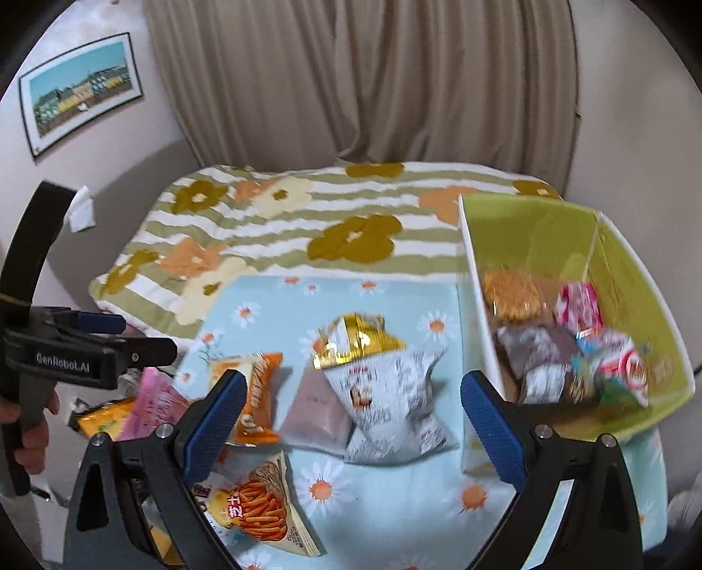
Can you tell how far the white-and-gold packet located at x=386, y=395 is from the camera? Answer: 213 millimetres
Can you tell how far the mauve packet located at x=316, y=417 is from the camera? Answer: 243 millimetres
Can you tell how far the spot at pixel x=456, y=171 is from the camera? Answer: 1013 millimetres
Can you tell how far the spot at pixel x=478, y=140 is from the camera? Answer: 1062 millimetres
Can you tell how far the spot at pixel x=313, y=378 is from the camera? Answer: 280 millimetres
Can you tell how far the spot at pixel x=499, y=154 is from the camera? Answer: 1115 millimetres
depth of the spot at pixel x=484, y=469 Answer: 190 millimetres
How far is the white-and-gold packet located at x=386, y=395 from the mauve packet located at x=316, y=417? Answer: 79 millimetres
